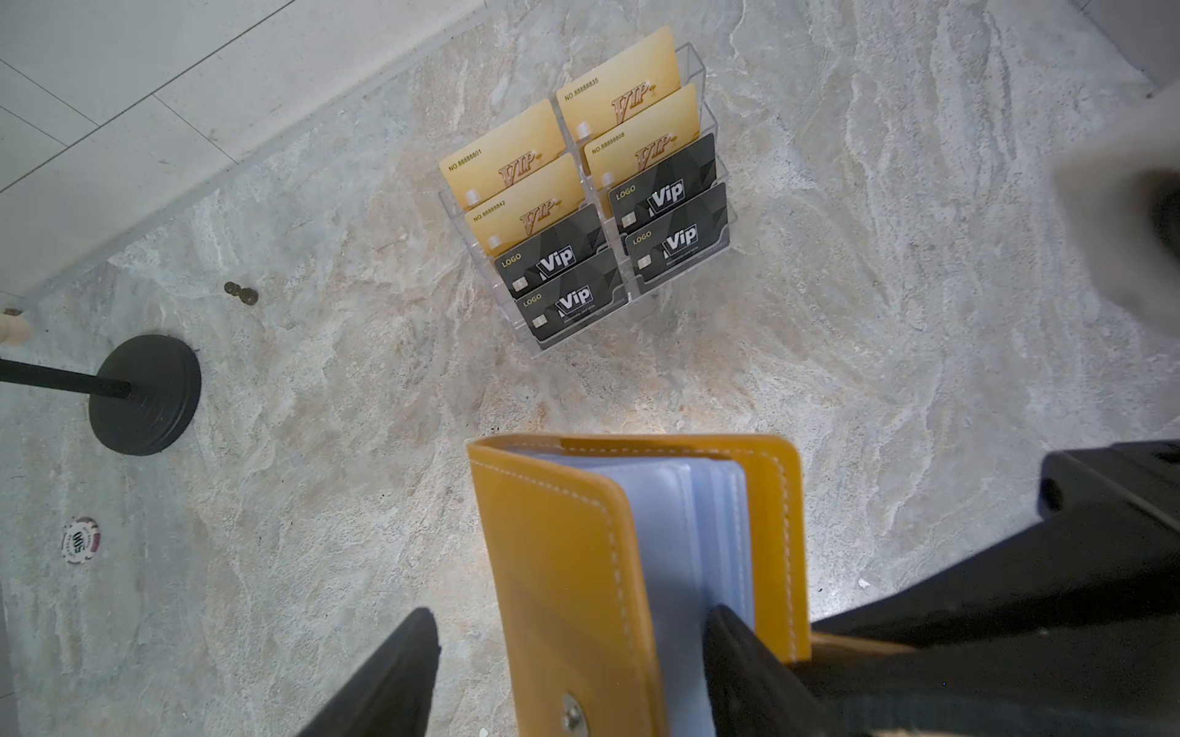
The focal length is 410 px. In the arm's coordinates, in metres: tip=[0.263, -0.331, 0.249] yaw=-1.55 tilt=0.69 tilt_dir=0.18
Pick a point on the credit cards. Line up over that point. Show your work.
Credit cards: pixel (557, 260)
Going straight down, the gripper lands at: (613, 521)
Error right in the picture ≈ -0.036 m
Error up in the picture ≈ 0.185 m
Picture right, in the arm's axes = (cos(yaw), sin(yaw)) = (cos(-1.55), sin(-1.55)) = (0.021, -1.000)
Picture up, in the arm's axes = (-sin(yaw), cos(yaw)) = (1.000, 0.021)
Move = error right * picture right + error up * picture up = -0.036 * (0.021, -1.000) + 0.185 * (1.000, 0.021) = (0.184, 0.040) m
Target = tip + move = (0.263, -0.331) + (0.184, 0.040) = (0.447, -0.291) m
Distance to move = sqrt(0.184^2 + 0.040^2) = 0.188 m
Lined up already (within 0.02 m)? 0.188 >= 0.02, so no
